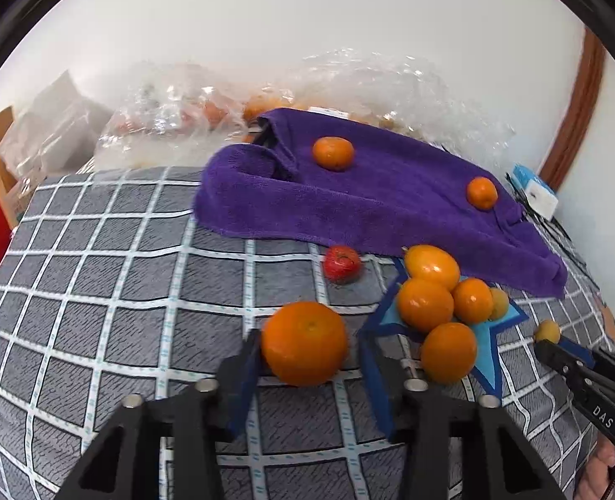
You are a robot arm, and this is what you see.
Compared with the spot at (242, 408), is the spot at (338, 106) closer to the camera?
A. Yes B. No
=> B.
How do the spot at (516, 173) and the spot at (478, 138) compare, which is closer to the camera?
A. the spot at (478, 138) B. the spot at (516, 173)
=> A.
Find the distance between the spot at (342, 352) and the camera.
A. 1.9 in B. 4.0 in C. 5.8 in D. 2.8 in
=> B.
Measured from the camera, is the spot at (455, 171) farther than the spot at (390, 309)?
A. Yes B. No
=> A.
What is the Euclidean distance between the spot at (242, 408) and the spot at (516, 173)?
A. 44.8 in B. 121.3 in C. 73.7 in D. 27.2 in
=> D.
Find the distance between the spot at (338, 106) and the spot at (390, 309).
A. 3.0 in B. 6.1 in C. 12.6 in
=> C.
